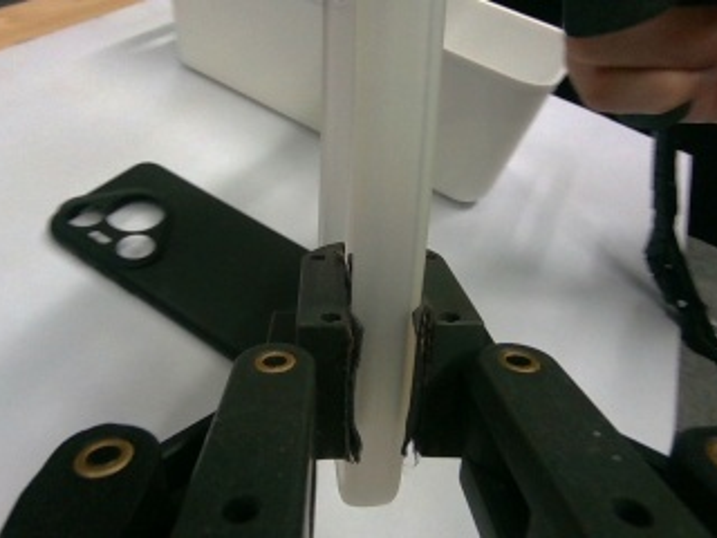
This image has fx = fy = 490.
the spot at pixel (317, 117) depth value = 13.6 inches
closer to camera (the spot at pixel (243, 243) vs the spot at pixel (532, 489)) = The spot at pixel (532, 489)
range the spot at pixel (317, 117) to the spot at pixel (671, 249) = 9.5 inches
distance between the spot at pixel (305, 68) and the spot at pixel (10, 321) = 9.1 inches
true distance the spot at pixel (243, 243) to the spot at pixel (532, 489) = 8.8 inches
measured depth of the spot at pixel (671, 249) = 12.0 inches
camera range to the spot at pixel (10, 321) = 8.2 inches
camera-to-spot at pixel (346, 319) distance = 3.1 inches
